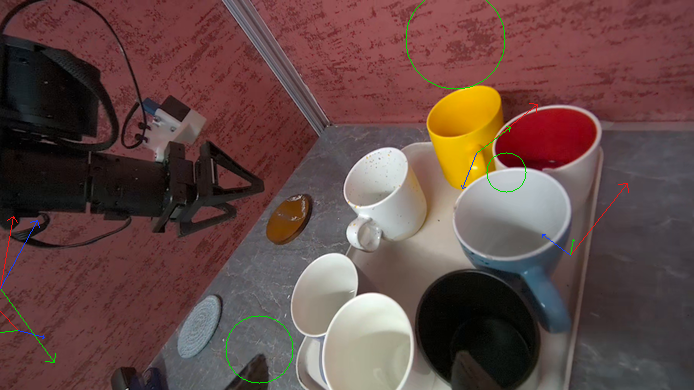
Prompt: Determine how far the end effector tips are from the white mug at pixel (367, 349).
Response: 18.1 centimeters

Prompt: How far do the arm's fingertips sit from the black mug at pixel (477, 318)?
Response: 21.3 centimeters

